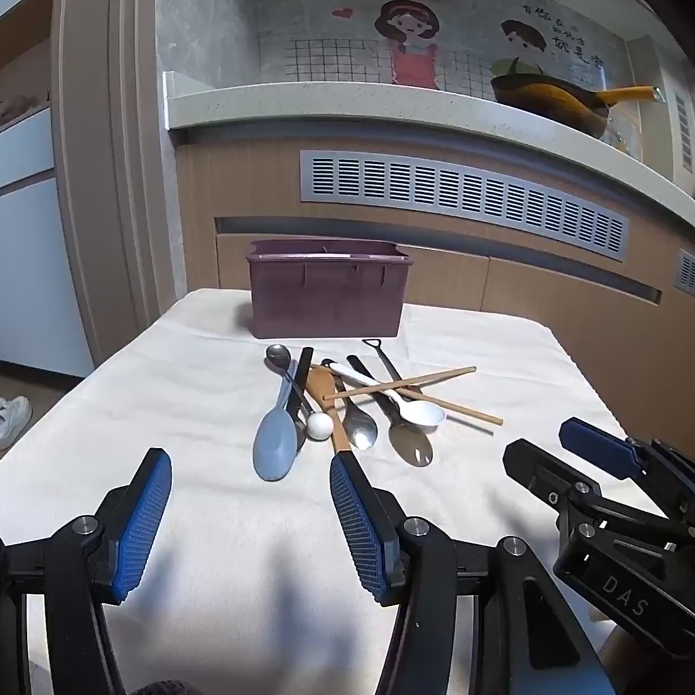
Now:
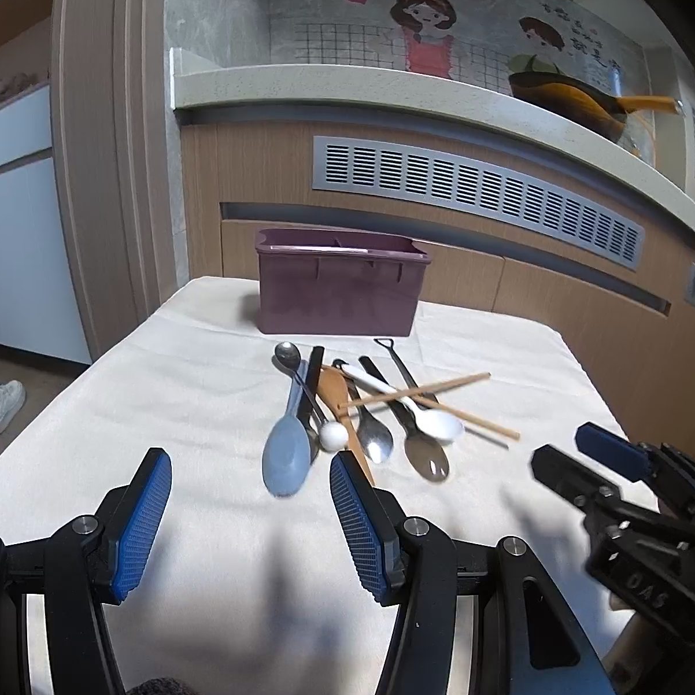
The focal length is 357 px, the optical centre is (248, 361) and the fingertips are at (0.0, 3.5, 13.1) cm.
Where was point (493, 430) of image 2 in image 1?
[477, 417]
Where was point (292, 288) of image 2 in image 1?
[283, 295]
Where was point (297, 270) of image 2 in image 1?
[287, 278]
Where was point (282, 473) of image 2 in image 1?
[271, 459]
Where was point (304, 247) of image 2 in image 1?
[290, 254]
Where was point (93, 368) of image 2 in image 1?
[95, 374]
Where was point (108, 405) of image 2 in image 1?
[108, 407]
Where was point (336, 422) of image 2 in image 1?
[322, 413]
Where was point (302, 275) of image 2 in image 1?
[292, 282]
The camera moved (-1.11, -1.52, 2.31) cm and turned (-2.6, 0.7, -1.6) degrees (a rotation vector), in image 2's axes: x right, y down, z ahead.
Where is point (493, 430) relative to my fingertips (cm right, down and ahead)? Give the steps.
In image 1: (477, 417)
Lens distortion: too large to triangulate
Estimated depth: about 24.4 cm
Right of the camera: about 20.5 cm
Down from the camera: about 5.8 cm
From the fingertips = (right, down, depth) - fingertips = (20.5, 5.8, 24.4) - (0.0, 3.5, 13.1) = (20.5, 2.3, 11.3) cm
Between the fingers? no
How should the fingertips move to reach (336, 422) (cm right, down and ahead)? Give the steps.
In image 1: (322, 413)
Lens distortion: small
With the camera's turn undone = (322, 413) rotated by (2.6, -0.7, 1.6) degrees = (316, 398)
Shift in y = 398 - 422 = -24 px
Pixels from centre = 398 - 361 = 37 px
Depth = (focal length * move down - pixels from centre * move ahead) / shift = (357 * (-1.52) - 37 * 2.31) / (-24) = (-542.64 - 85.47) / (-24) = -628.11 / (-24) = 26.2 cm
Right of the camera: about 6.6 cm
Down from the camera: about 4.6 cm
From the fingertips = (right, down, depth) - fingertips = (6.6, 4.6, 26.2) - (0.0, 3.5, 13.1) = (6.6, 1.1, 13.1) cm
Between the fingers? no
